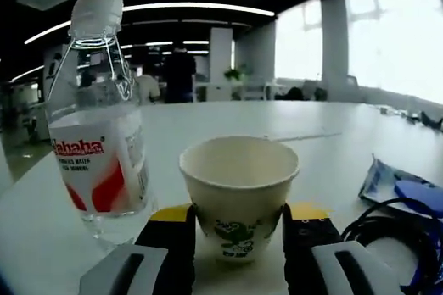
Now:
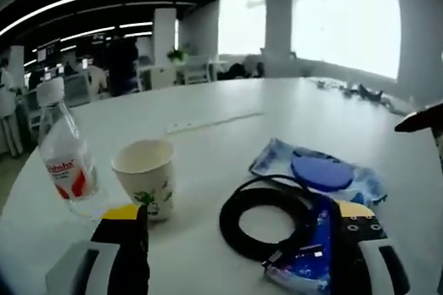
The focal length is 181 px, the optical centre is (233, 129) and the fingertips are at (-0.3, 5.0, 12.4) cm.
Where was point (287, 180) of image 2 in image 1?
[403, 206]
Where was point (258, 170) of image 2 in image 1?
[369, 194]
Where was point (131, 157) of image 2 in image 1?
[213, 161]
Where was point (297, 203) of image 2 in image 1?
[416, 232]
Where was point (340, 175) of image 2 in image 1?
out of view
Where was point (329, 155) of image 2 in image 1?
[424, 179]
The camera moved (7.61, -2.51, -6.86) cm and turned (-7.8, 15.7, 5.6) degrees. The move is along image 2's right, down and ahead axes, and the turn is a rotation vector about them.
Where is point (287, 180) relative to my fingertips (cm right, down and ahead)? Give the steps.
In image 1: (403, 206)
Lens distortion: too large to triangulate
Depth ≈ 24.1 cm
Right of the camera ≈ 7.6 cm
Down from the camera ≈ 7.3 cm
Offset = (right, down, depth) − fingertips = (7.6, 7.3, 24.1) − (-0.3, 5.0, 12.4) = (7.9, 2.3, 11.7) cm
Between the fingers? no
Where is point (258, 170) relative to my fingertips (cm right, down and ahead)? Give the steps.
In image 1: (369, 194)
Lens distortion: too large to triangulate
Depth ≈ 26.9 cm
Right of the camera = (x − centre x) × depth / focal length = (258 − 233) × 26.9 / 181 = 3.7 cm
Down from the camera = (y − centre y) × depth / focal length = (170 − 129) × 26.9 / 181 = 6.1 cm
Offset = (right, down, depth) − fingertips = (3.7, 6.1, 26.9) − (-0.3, 5.0, 12.4) = (4.0, 1.1, 14.5) cm
Between the fingers? no
